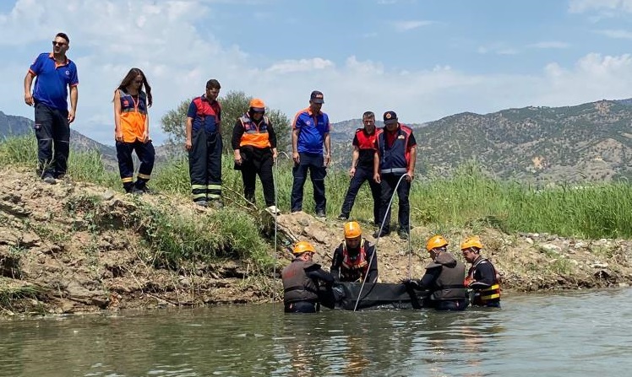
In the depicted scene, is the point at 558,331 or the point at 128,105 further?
the point at 128,105

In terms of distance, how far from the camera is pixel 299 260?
1206 centimetres

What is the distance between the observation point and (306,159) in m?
15.1

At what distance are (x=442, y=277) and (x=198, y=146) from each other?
489 cm

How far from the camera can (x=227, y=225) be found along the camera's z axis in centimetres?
1364

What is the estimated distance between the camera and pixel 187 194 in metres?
15.9

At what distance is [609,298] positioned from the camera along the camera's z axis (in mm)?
13828

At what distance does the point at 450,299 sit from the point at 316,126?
4633 millimetres

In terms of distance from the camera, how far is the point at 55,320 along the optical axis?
36.6 ft

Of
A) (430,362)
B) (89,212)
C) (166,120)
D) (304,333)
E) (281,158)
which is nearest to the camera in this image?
(430,362)

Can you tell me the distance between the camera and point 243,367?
786cm

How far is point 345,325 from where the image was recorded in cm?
1077

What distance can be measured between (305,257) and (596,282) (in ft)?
23.6

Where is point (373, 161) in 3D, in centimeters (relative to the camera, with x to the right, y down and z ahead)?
(111, -53, 1557)

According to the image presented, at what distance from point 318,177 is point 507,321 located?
5.47 metres

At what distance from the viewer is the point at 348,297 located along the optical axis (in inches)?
482

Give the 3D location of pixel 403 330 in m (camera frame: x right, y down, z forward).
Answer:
(1.13, 1.83, 10.31)

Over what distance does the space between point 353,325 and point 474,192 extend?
921cm

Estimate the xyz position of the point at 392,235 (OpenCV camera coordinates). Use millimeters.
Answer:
(1519, 940, 15859)

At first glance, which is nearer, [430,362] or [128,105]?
[430,362]

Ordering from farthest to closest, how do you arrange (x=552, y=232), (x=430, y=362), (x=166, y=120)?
1. (x=166, y=120)
2. (x=552, y=232)
3. (x=430, y=362)

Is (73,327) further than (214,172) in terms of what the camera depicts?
No

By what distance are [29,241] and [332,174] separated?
30.2 feet
